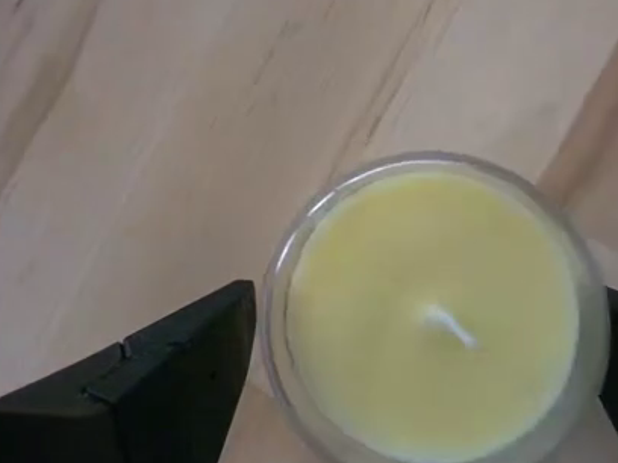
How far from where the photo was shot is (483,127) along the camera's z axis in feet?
0.37

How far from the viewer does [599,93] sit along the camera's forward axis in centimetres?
10.7

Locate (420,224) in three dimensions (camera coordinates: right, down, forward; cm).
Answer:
(1.8, -0.1, 7.8)

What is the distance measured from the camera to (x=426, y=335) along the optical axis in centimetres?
7.8

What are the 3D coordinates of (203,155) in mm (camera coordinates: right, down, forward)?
(-27, -20, 131)

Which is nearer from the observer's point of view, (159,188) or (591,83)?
(591,83)

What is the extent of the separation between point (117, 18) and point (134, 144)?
0.04 m

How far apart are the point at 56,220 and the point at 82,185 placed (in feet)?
0.04

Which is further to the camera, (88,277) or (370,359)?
(88,277)

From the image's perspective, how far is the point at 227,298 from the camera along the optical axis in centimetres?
9.6

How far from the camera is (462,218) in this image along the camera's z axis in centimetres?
7.6

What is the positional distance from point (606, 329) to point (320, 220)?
5.4 centimetres

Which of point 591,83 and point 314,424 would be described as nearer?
point 314,424

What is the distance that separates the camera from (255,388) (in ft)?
0.41

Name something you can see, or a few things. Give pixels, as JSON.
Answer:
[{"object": "glass candle", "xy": [433, 318]}]

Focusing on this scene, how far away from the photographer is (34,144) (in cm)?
14.4

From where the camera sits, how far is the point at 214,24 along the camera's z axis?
0.435ft
